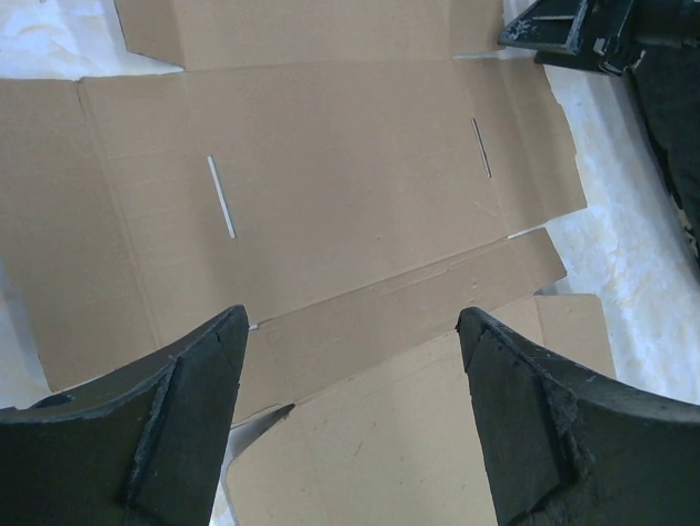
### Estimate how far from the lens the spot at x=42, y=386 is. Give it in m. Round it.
0.24 m, roughly.

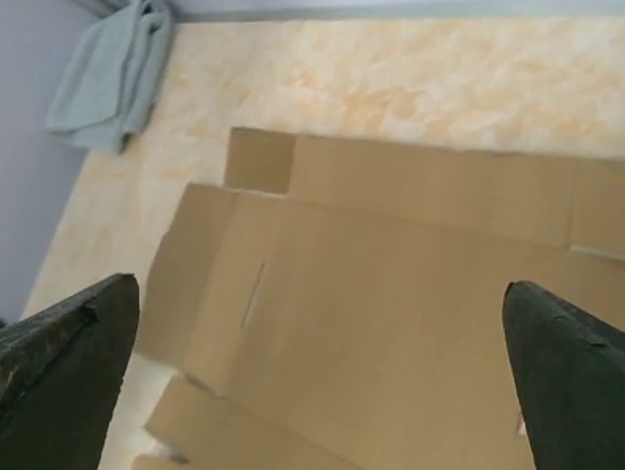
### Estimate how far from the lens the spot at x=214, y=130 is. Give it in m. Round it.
0.66 m, roughly.

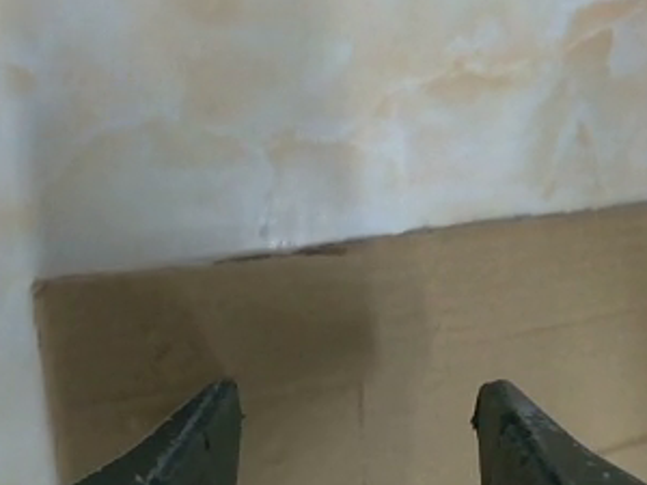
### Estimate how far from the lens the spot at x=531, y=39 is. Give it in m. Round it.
0.17 m, roughly.

